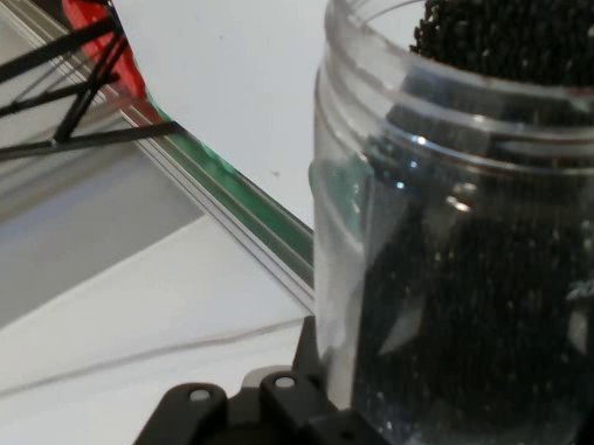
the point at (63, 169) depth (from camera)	1.083 m
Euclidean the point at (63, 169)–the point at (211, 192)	0.320 m
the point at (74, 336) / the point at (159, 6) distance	0.400 m
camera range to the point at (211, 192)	0.886 m
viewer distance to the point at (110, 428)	0.720 m
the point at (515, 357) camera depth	0.119 m
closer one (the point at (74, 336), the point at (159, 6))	the point at (159, 6)
